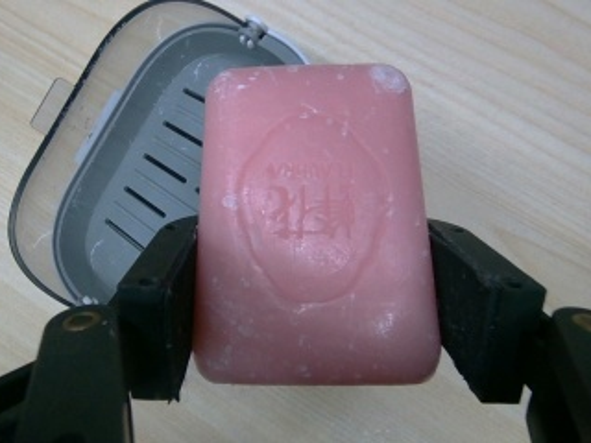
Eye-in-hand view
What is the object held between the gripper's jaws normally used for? It is normally used for washing hands or the body.
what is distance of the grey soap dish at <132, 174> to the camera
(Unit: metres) 0.167 m.
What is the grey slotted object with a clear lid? It is a soap dish.
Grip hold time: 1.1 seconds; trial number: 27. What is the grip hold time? The grip hold time is 1.1 seconds.
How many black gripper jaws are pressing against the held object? Two jaws.
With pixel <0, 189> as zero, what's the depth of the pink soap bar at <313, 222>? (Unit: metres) -0.119 m.
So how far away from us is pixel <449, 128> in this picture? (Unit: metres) 0.191 m.
